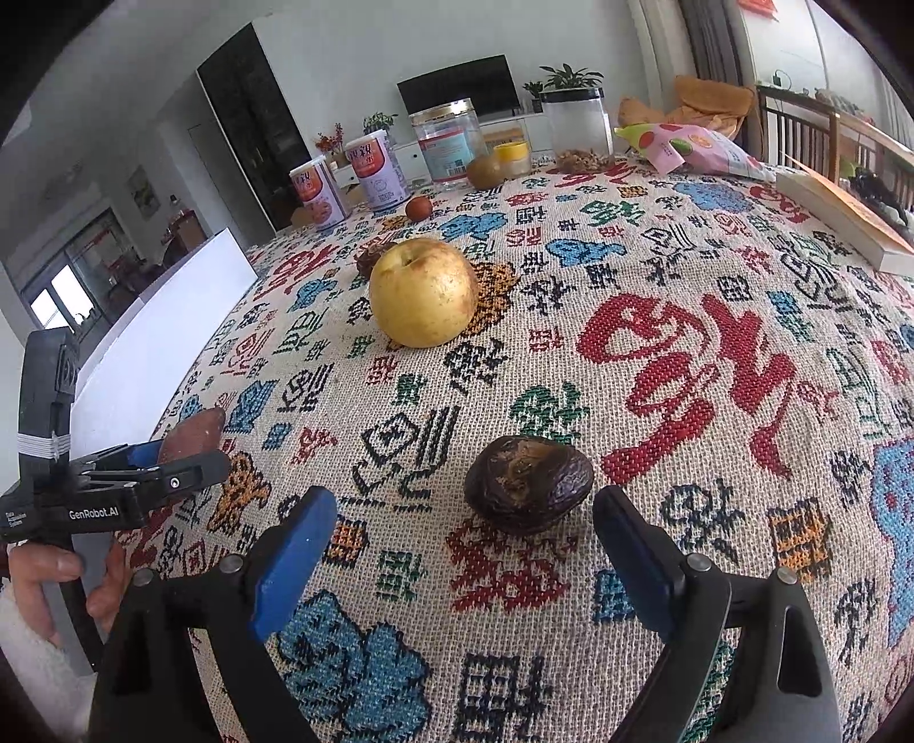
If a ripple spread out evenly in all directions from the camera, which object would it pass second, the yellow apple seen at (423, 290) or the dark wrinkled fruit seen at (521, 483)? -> the yellow apple
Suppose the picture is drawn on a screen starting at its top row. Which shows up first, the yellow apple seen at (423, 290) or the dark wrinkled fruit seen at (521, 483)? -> the yellow apple
